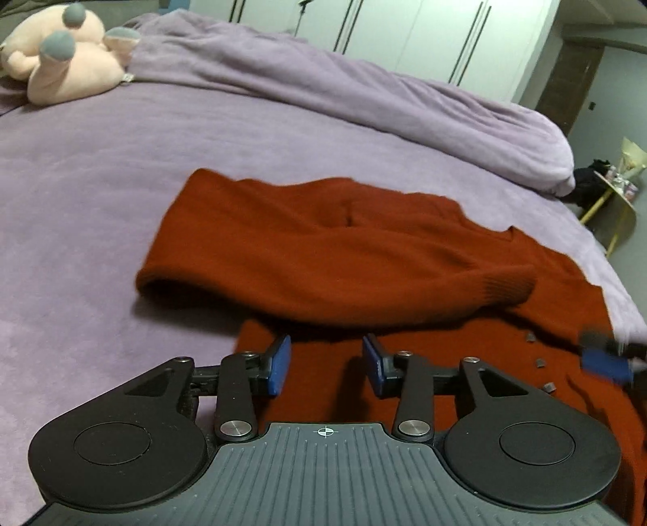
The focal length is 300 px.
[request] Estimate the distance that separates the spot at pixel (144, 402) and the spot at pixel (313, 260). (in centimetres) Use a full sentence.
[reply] The straight-line distance between the spot at pixel (144, 402) and the spot at pixel (313, 260) is 15.2 cm.
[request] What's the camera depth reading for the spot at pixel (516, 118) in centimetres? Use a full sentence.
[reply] From where the picture was taken, the spot at pixel (516, 118) is about 72.6 cm away.
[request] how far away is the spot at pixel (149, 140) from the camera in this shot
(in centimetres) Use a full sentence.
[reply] The image puts the spot at pixel (149, 140) at a depth of 32.2 cm.
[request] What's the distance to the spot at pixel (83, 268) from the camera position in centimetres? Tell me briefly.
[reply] The spot at pixel (83, 268) sits 16.2 cm from the camera.
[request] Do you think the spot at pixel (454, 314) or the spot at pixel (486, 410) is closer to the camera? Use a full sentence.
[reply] Of the spot at pixel (486, 410) and the spot at pixel (454, 314), the one nearer the lens is the spot at pixel (486, 410).
